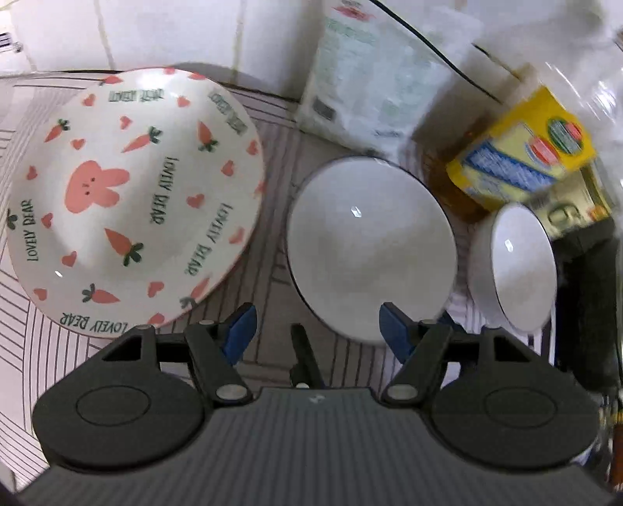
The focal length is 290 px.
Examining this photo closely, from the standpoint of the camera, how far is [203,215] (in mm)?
177

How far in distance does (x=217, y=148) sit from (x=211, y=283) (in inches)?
3.84

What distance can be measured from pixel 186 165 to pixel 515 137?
0.241 m

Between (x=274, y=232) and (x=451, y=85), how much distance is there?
0.200 metres

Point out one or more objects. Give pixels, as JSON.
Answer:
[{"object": "large white bowl", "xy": [370, 249]}]

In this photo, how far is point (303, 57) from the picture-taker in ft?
0.705

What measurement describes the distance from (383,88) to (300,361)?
0.648 ft

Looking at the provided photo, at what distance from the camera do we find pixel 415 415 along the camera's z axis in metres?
0.055

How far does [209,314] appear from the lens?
7.26 inches

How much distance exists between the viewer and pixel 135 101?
17.4 centimetres

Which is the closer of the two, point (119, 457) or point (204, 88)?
point (119, 457)

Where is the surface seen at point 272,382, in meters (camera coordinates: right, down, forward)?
(-0.030, 0.086, 0.185)

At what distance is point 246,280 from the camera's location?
0.198 m

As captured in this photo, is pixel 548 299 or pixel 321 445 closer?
pixel 321 445

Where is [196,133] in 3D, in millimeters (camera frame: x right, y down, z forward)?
(-87, -87, 188)

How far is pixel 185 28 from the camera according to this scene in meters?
0.181

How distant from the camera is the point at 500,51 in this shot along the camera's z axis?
161mm

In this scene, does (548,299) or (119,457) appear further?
(548,299)
